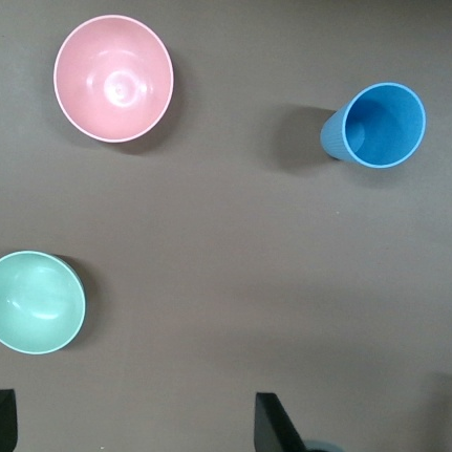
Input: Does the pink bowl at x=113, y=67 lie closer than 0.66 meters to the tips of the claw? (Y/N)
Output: Y
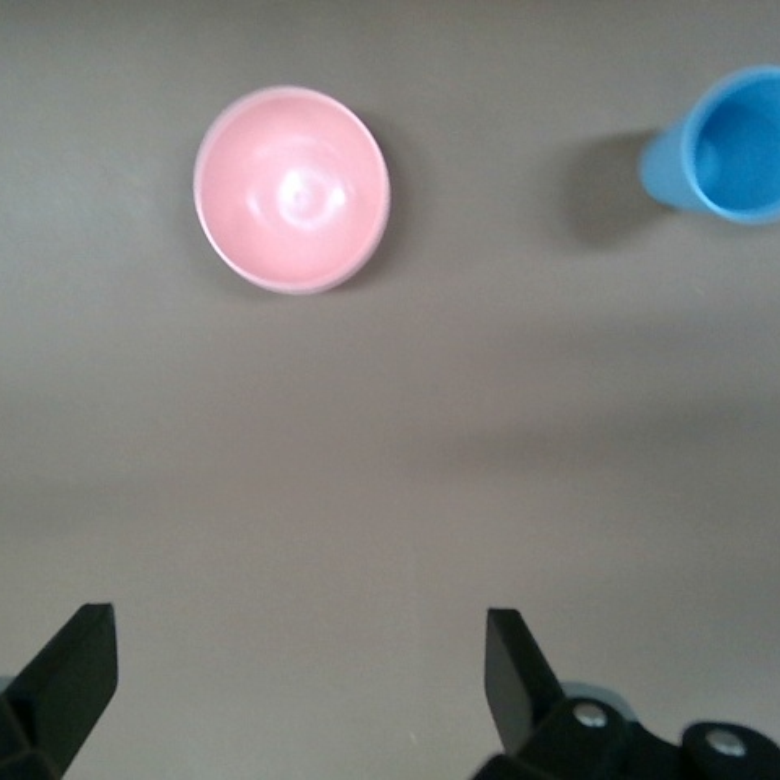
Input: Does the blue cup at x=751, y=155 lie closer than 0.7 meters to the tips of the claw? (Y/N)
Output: Y
